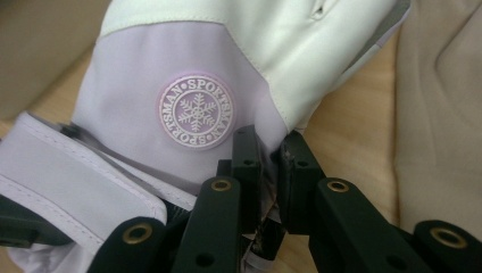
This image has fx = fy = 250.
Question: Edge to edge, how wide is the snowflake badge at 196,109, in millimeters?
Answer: 27 millimeters wide.

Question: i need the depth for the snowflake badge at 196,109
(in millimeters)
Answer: It's 90 millimeters away.

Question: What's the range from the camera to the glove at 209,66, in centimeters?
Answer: Around 8.8 centimeters.

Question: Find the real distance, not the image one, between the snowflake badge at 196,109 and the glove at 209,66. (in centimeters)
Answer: Straight line: 1.6 centimeters.

